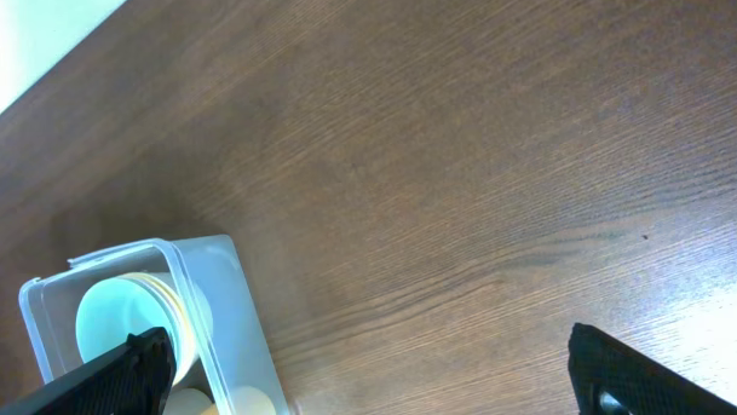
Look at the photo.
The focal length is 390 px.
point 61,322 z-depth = 37.6 cm.
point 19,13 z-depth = 39.5 cm.
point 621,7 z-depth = 29.0 cm.
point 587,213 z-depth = 30.9 cm.
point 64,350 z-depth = 37.5 cm.
